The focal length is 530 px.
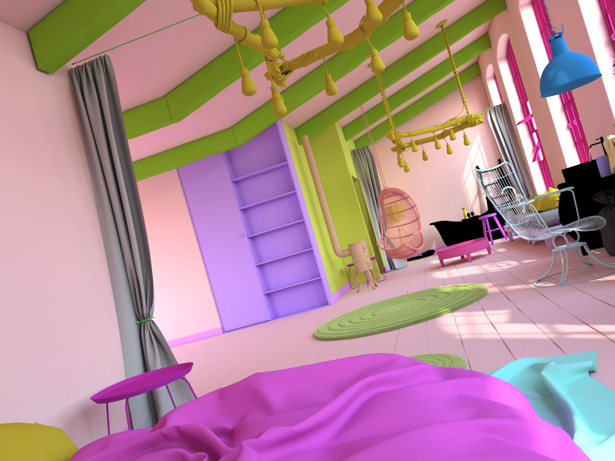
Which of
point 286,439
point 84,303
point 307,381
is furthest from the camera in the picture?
point 84,303

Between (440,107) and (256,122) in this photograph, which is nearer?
(256,122)

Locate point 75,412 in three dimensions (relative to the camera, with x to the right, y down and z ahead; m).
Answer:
(-1.37, 1.04, 3.15)

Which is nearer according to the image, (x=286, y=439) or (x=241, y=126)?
(x=286, y=439)

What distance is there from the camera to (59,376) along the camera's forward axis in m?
3.11

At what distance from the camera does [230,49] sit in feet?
18.1

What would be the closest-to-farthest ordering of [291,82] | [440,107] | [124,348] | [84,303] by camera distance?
[84,303] → [124,348] → [291,82] → [440,107]

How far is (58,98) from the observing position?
153 inches

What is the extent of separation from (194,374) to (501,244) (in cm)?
693

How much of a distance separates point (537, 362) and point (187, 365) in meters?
2.03

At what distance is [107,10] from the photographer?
3596 mm

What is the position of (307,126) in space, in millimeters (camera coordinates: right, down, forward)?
(-5, -1969, 9501)

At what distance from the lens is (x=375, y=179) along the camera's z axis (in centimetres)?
1165

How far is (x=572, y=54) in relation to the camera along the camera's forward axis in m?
4.77

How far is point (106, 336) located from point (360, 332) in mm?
2319

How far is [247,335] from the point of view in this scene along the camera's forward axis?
750 centimetres

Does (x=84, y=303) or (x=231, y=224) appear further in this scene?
(x=231, y=224)

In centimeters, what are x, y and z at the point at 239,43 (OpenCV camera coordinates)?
(-70, -200, 550)

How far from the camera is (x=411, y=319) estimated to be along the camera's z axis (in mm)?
4879

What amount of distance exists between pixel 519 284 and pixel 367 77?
5049mm

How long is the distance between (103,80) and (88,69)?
0.19 meters

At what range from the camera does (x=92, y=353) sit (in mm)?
3445

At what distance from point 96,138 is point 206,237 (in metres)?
4.76
